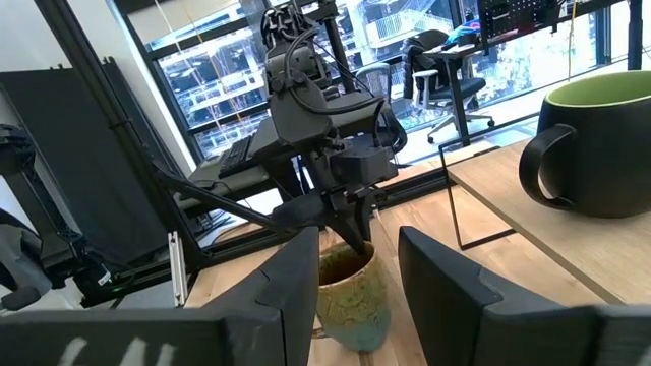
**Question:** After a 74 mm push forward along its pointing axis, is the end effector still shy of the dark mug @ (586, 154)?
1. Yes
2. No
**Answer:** 1. Yes

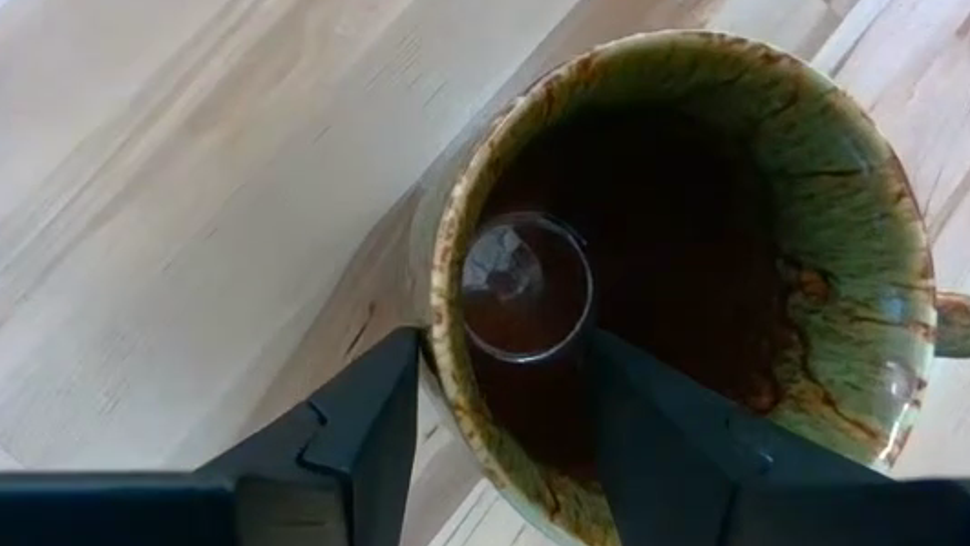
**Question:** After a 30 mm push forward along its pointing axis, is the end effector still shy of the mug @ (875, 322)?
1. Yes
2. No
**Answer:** 2. No

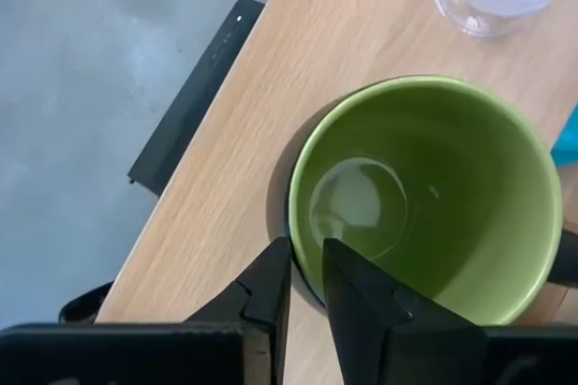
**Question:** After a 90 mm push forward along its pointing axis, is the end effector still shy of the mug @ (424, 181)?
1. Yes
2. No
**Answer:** 2. No

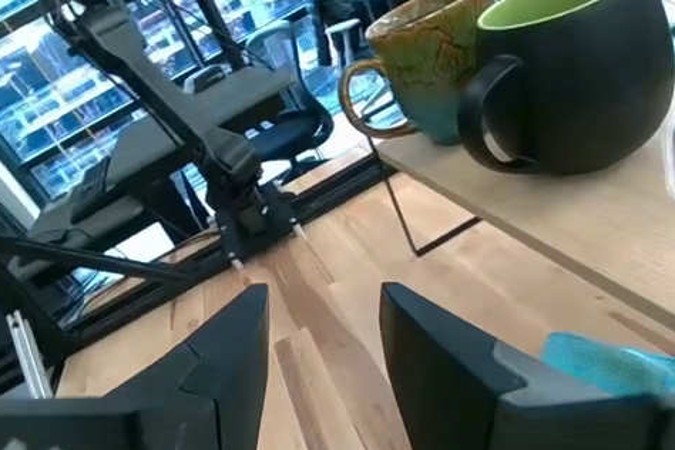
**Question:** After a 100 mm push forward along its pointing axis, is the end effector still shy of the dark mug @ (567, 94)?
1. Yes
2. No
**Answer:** 1. Yes

